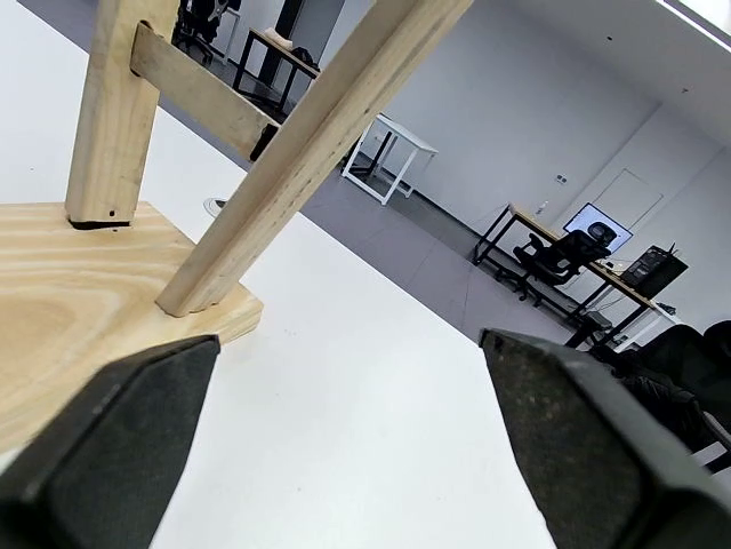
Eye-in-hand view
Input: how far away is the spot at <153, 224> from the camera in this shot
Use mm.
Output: about 253 millimeters
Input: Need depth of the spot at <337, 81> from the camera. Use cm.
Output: about 14.5 centimeters
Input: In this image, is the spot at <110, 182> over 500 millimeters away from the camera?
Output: no
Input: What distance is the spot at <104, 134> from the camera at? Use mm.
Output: about 188 millimeters
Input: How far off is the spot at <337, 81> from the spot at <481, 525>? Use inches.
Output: about 10.6 inches
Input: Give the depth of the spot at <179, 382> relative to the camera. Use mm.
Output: about 78 millimeters
